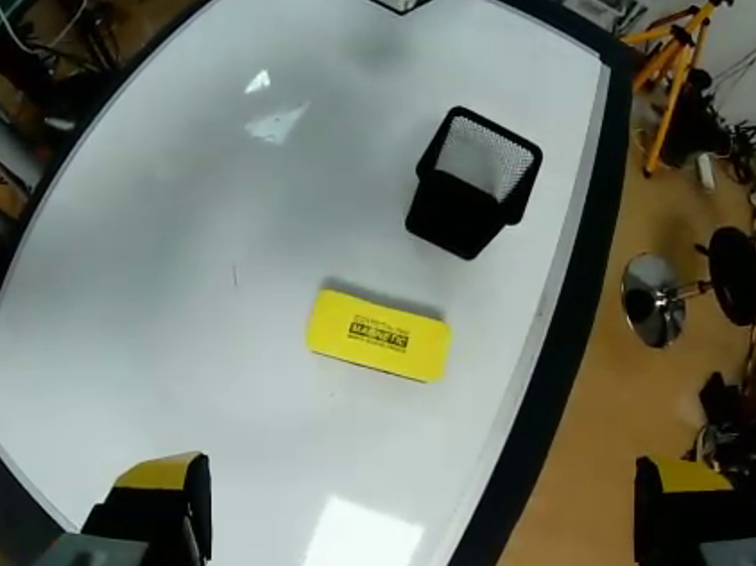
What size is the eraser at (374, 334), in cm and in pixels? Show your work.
True span ~ 10.9 cm
Opposite edges: (311, 317), (447, 355)
Span in pixels = sqrt((447 - 311)**2 + (355 - 317)**2) = 141 px
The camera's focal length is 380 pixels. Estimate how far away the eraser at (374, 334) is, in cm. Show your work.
Depth = focal length * true span / span in pixels = 380 * 10.9 / 141 = 29.4 cm
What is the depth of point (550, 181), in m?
0.378
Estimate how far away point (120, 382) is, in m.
0.259
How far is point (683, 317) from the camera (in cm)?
128.6
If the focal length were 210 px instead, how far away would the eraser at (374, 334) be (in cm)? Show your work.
Depth = focal length * true span / span in pixels = 210 * 10.9 / 141 = 16.2 cm
